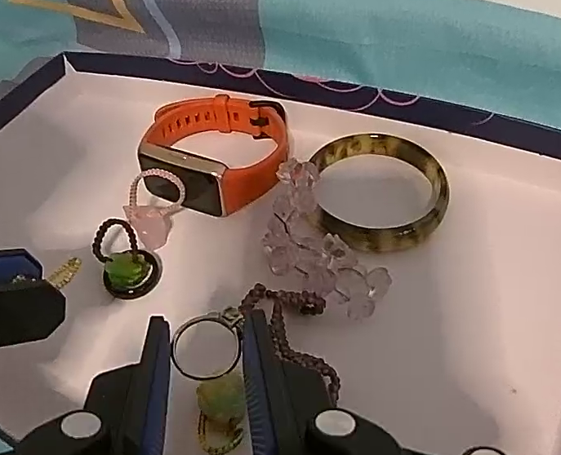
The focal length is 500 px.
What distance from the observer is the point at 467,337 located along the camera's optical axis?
6.33 inches

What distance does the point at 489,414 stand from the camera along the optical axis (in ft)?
0.46

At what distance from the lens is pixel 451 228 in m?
0.19

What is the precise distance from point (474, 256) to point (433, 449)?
0.08 metres

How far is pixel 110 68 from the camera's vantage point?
260 mm

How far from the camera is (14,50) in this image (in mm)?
365

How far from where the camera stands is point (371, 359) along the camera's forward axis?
15.8 cm

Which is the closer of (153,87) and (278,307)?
(278,307)

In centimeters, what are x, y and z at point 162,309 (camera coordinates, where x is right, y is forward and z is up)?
(-4.2, 17.6, -3.0)

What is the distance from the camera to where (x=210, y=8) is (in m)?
0.29

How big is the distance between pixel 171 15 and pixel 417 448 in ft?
0.97

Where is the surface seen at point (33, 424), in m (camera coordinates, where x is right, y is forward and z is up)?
(-0.081, 0.146, -0.069)

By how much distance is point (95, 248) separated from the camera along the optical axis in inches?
7.24

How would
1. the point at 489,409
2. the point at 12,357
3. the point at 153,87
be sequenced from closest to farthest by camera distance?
1. the point at 489,409
2. the point at 12,357
3. the point at 153,87

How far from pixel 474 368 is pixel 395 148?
10.5cm

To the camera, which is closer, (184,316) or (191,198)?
(184,316)

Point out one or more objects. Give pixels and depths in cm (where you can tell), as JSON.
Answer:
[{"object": "thin silver ring", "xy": [202, 350]}, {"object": "charm", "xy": [221, 403], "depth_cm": 14.3}]

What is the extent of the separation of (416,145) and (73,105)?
195mm
